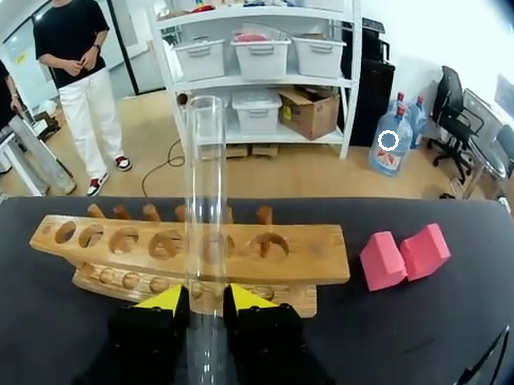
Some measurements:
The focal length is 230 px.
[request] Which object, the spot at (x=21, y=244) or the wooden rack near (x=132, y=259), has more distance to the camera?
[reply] the spot at (x=21, y=244)
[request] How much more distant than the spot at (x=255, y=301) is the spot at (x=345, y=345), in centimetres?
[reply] 5.9 centimetres
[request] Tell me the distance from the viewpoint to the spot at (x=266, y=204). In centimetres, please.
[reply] 25.3 centimetres
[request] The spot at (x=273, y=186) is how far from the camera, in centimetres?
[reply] 137.1 centimetres
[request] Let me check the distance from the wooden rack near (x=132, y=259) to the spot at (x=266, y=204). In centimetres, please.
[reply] 16.5 centimetres
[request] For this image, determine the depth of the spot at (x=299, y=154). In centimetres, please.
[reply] 158.5 centimetres
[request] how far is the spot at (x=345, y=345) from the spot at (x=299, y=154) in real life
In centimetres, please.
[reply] 151.1 centimetres
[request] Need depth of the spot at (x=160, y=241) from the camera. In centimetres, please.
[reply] 12.8 centimetres
